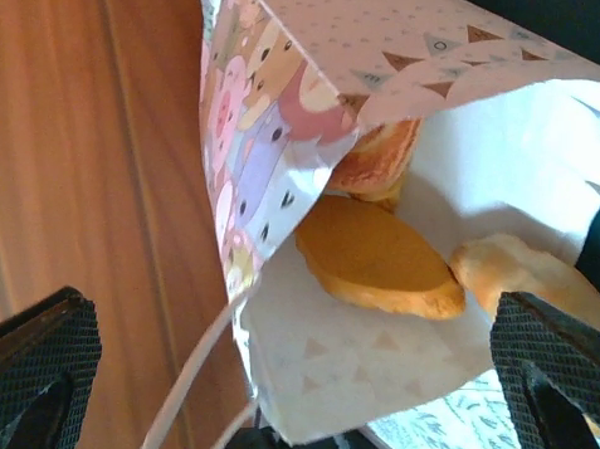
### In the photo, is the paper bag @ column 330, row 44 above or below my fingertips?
Above

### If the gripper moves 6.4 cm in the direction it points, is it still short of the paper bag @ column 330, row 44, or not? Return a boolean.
True

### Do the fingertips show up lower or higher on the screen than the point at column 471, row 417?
Higher

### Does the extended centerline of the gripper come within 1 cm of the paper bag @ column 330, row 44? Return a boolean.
False

